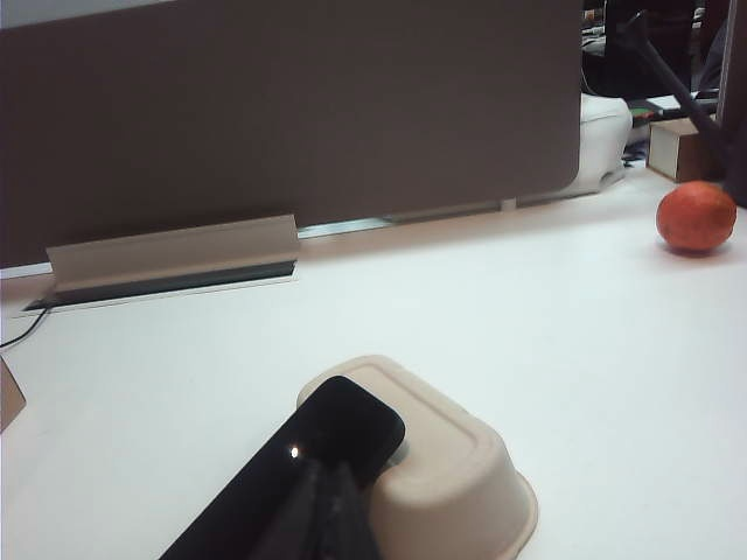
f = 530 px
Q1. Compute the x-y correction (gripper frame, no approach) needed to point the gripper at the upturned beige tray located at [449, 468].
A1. right 1.8 inches, down 6.7 inches

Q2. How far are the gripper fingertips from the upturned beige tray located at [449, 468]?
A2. 9.0 inches

